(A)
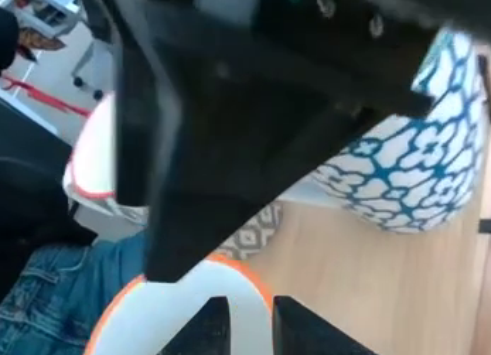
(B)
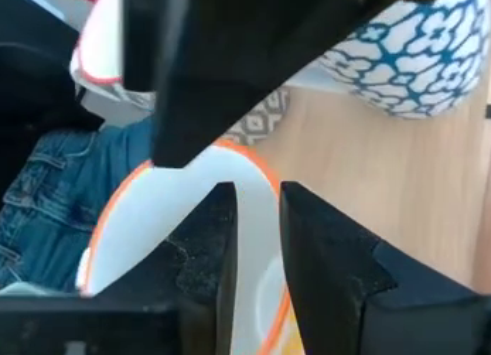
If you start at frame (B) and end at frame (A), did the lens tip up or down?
up
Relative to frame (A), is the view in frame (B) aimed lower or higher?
lower
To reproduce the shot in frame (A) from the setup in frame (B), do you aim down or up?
up
